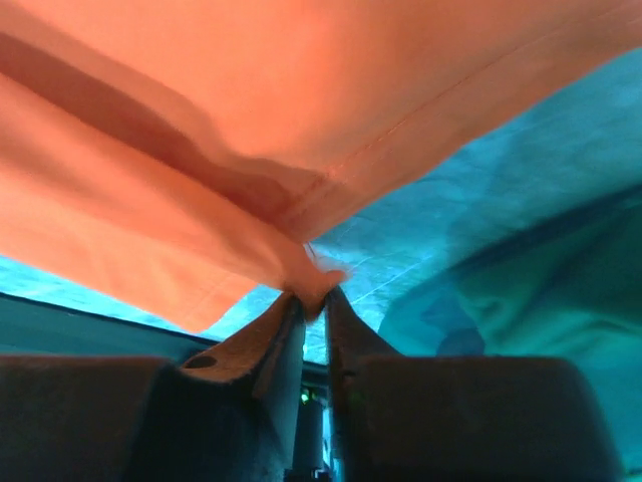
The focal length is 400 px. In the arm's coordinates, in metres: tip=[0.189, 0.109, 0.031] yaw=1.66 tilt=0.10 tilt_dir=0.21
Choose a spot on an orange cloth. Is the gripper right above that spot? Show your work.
Orange cloth: pixel (186, 140)
Going straight down, the gripper lands at: (314, 288)
Offset right in the picture ≈ -0.035 m
Offset up in the picture ≈ 0.055 m
Picture right, in the arm's axes = (cos(yaw), sin(yaw)) = (cos(1.66), sin(1.66)) = (-0.089, 0.996)
Picture up, in the arm's axes = (-sin(yaw), cos(yaw)) = (-0.996, -0.089)
Move = offset right × picture right + offset up × picture up = -0.035 × (-0.089, 0.996) + 0.055 × (-0.996, -0.089) = (-0.052, -0.040) m
Target = tip + move = (0.189, 0.109) + (-0.052, -0.040) = (0.137, 0.069) m
Distance to move = √((-0.052)² + (-0.040)²) = 0.066 m
Lined up (within 0.02 m)? 0.066 ≥ 0.02, so no
